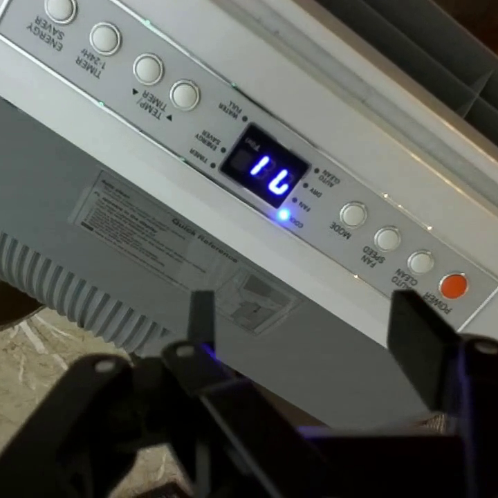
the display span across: 0.039 metres.
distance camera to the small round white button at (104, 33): 0.253 metres.
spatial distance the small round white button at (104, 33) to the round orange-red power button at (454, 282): 0.239 metres.
